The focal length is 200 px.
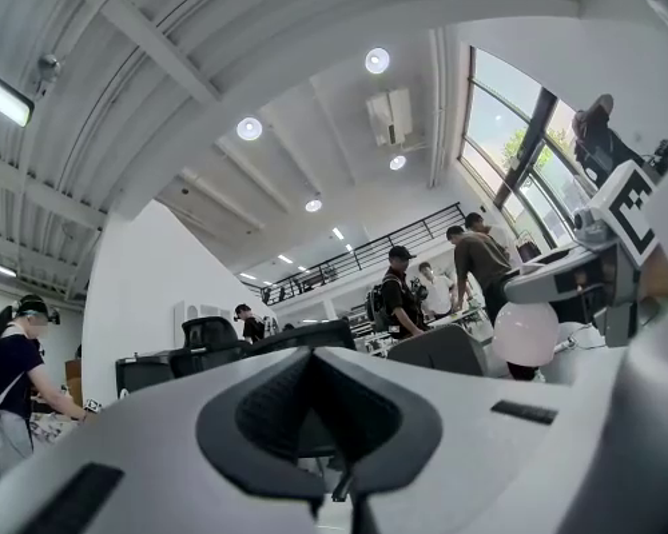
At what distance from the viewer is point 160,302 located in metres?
2.02

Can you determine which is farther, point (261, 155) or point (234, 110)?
point (261, 155)

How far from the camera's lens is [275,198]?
6727 mm

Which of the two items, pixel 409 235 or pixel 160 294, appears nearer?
pixel 160 294

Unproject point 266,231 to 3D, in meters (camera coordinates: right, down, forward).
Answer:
(-2.728, -1.429, 7.758)

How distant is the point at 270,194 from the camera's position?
650.6 centimetres

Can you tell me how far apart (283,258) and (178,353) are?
277.18 inches

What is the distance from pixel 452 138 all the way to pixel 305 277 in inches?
258.81

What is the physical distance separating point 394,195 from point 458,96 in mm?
3924

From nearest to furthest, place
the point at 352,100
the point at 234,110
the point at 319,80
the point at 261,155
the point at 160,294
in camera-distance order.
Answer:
1. the point at 234,110
2. the point at 160,294
3. the point at 319,80
4. the point at 352,100
5. the point at 261,155

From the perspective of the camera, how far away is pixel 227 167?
16.340 feet

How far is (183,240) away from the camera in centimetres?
295.7

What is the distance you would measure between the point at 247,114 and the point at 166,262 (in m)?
2.47

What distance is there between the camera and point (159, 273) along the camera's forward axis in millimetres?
2141

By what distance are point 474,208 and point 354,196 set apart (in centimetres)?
408.3

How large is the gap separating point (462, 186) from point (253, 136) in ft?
19.64

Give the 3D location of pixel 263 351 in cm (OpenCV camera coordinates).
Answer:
(-31.6, 39.9, 86.6)

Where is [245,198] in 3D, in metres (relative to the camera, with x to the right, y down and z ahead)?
(-3.070, -2.388, 6.311)

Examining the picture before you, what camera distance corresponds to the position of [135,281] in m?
1.65

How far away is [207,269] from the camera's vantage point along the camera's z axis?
11.001 ft

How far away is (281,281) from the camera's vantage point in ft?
26.12

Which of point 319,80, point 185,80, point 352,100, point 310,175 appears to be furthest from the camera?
point 310,175

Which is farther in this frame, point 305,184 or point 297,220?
point 297,220
